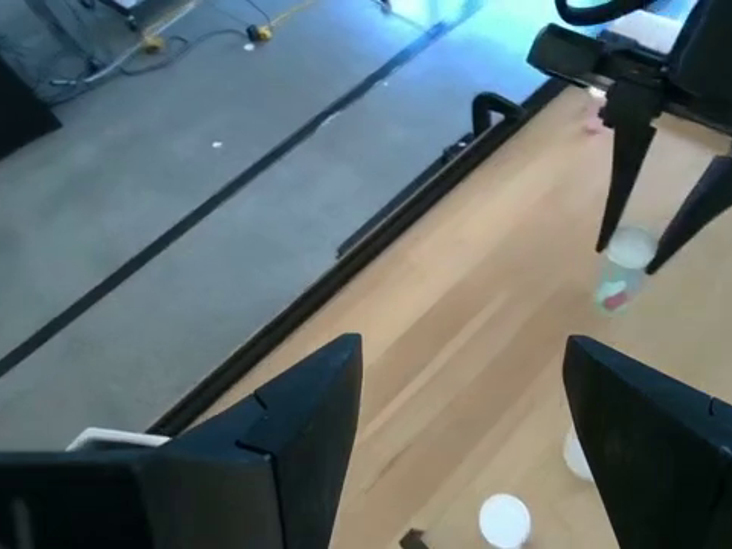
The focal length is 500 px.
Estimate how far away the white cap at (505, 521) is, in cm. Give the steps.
Physical size ≈ 2.6 cm
Opposite edges: (479, 521), (529, 521)
Apparent size = 529 - 479 = 50 px
Distance = focal length × physical size / apparent size = 500 × 2.6 / 50 = 26.0 cm
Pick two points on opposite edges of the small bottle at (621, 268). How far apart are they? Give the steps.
Physical size ≈ 2.5 cm
Opposite edges: (605, 262), (644, 278)
Apparent size = √((644 - 605)² + (278 - 262)²) = 42 px
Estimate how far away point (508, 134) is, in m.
0.688
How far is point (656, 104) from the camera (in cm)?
23.7
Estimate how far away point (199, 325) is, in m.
1.635
